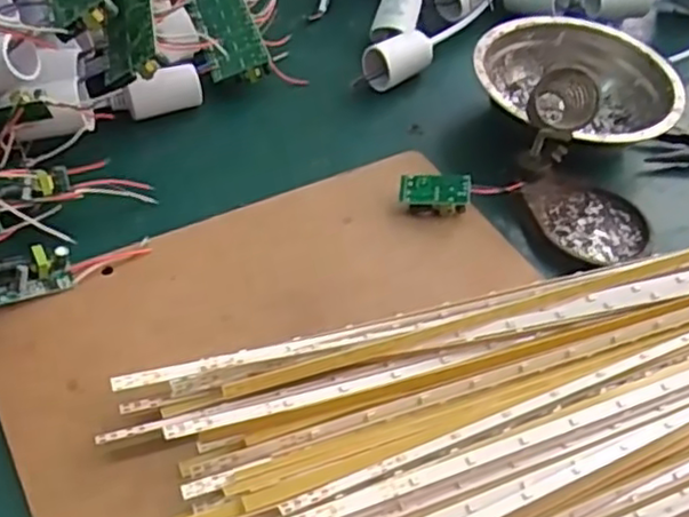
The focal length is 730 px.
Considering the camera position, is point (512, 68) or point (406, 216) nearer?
point (406, 216)

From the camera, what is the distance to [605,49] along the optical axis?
48.3 cm

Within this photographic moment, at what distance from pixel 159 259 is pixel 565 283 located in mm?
204

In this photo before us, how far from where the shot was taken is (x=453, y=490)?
0.930 ft

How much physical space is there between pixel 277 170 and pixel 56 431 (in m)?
0.200

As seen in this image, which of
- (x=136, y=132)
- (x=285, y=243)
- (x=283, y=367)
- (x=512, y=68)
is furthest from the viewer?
(x=512, y=68)

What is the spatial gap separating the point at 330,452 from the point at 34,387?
13.3 cm

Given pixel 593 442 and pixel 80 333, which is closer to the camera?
pixel 593 442

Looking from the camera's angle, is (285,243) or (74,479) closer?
(74,479)

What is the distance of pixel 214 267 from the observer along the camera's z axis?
369 mm

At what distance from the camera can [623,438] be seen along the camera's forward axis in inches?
12.00

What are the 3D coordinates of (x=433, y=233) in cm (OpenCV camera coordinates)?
(4.9, -1.4, 40.1)

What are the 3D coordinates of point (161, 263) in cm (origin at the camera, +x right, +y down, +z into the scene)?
(-9.3, 0.3, 36.8)

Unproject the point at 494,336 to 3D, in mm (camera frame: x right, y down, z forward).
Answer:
(70, 37, 341)

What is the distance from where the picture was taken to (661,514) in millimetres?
303

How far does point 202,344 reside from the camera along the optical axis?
13.25 inches

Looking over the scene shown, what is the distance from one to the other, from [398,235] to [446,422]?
0.125 meters

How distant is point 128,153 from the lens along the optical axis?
42.4 cm

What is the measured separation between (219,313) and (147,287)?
0.039 m

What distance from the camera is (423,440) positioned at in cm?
29.4

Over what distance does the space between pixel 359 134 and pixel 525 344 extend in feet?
0.607

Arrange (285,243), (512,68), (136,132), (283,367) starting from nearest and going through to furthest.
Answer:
(283,367) → (285,243) → (136,132) → (512,68)

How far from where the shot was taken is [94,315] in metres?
0.344
